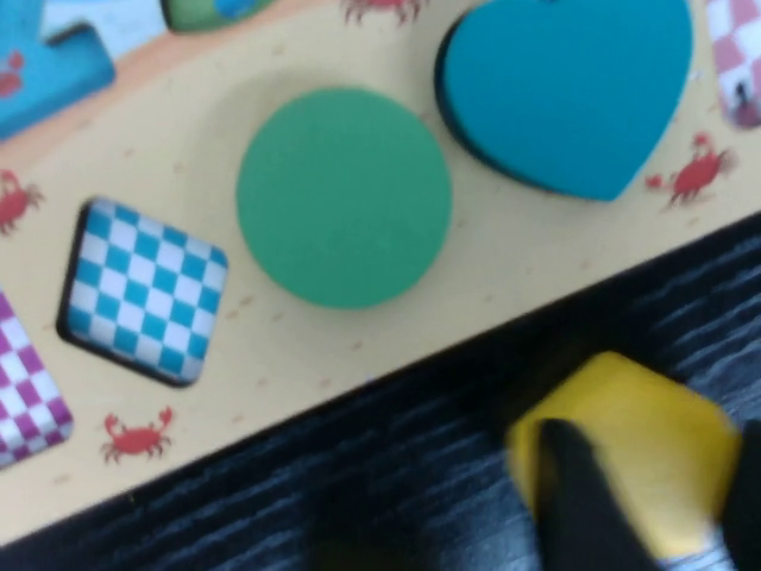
For someone facing the lens head-on, which arm, right or left, would have to reach across their body to touch the teal heart at (x=561, y=89)?
Answer: Right
From which side of the photo should a sideways-moving cover start so that the teal heart at (x=561, y=89) stays visible longer than the green circle at (x=345, y=189), right or left?
Answer: Left
